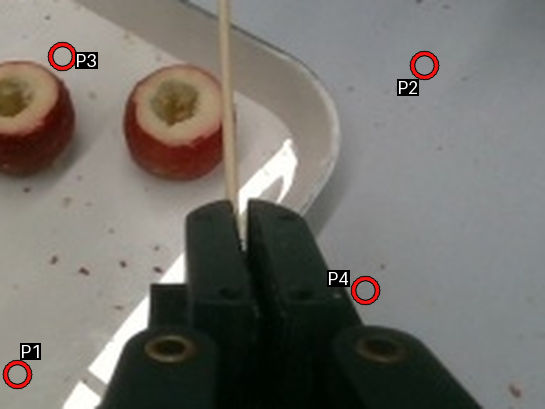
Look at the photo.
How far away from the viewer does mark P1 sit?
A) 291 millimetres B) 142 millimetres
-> B) 142 millimetres
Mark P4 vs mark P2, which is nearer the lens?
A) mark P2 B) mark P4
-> B) mark P4
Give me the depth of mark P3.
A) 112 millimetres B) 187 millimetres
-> B) 187 millimetres
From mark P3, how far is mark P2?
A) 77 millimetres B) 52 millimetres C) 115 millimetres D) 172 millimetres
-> C) 115 millimetres
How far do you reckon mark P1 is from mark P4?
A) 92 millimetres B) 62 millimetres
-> A) 92 millimetres
